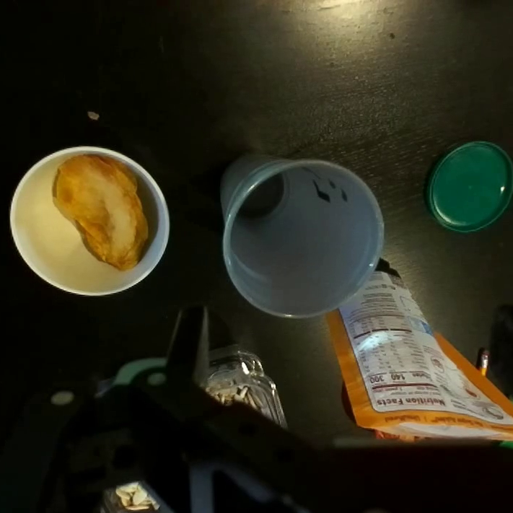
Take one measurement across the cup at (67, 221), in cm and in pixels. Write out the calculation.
Real size ≈ 11.6 cm
Edge pixels: (10, 221), (169, 221)
Size in the image = 169 - 10 = 159 px
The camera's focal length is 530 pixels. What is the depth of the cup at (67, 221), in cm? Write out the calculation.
Depth = focal length × real size / size in the image = 530 × 11.6 / 159 = 38.7 cm
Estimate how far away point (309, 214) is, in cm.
41.3
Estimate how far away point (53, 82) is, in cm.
41.8
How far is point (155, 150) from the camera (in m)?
0.449
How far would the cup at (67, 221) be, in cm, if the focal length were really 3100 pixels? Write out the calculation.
Depth = focal length × real size / size in the image = 3100 × 11.6 / 159 = 226.2 cm
